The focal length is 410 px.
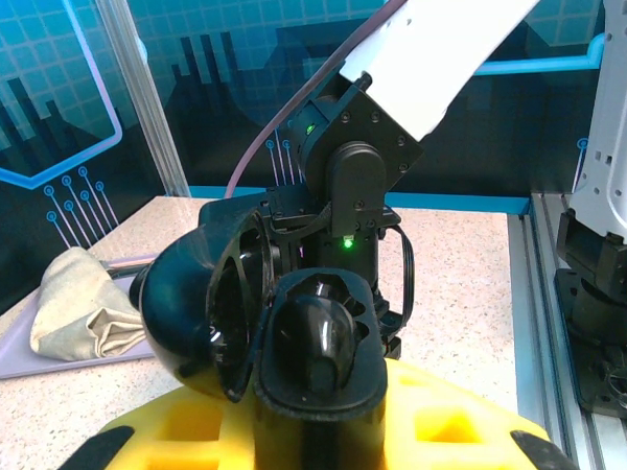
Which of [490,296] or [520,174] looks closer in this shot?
[490,296]

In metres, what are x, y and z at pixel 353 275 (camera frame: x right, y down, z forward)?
(0.009, 0.009, 0.092)

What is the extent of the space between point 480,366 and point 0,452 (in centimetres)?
49.8

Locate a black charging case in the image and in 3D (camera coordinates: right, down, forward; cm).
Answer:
(320, 404), at (0.1, 2.5, 6.0)

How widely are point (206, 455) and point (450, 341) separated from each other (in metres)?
0.43

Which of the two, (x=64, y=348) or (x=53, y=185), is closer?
(x=64, y=348)

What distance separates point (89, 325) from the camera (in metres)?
0.48

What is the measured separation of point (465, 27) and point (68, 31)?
0.72m

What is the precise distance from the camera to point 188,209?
0.81m

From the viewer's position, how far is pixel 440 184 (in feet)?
2.40

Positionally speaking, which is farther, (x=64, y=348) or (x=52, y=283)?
(x=52, y=283)

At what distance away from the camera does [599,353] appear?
1.300 ft

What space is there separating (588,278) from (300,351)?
0.39 meters

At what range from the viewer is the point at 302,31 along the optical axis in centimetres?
66.7

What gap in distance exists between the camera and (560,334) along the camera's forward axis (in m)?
0.43

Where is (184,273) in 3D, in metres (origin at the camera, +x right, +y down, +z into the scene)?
(-0.019, 0.006, 0.061)

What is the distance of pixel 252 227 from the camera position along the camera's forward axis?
8.5 centimetres

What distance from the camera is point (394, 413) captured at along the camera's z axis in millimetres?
71
